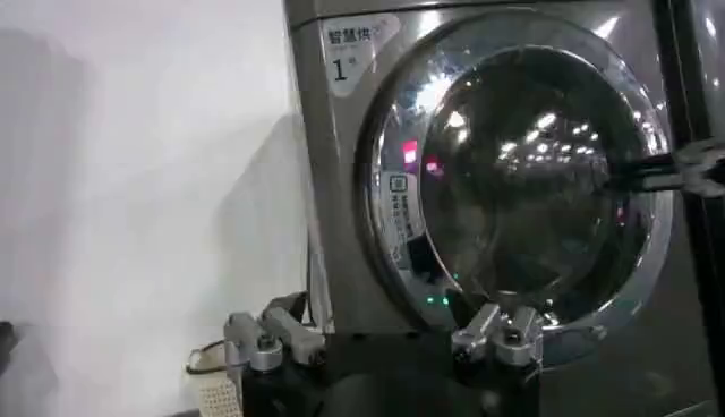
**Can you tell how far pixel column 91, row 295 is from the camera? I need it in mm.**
That's 1080 millimeters.

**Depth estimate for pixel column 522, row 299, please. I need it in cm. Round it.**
Approximately 61 centimeters.

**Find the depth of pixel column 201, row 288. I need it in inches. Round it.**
It's about 45 inches away.

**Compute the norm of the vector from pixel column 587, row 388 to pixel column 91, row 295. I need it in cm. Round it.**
approx 125 centimeters

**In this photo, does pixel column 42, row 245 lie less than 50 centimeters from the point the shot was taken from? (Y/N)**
N

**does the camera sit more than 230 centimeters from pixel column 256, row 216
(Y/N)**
N

